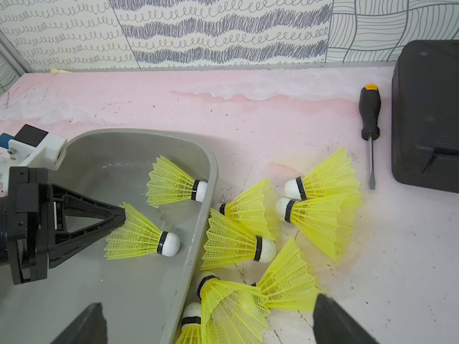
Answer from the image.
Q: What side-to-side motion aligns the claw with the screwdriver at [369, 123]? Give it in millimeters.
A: Right 209 mm
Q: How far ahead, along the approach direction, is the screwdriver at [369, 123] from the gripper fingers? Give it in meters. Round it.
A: 0.26 m
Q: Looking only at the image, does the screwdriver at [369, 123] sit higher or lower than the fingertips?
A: Higher
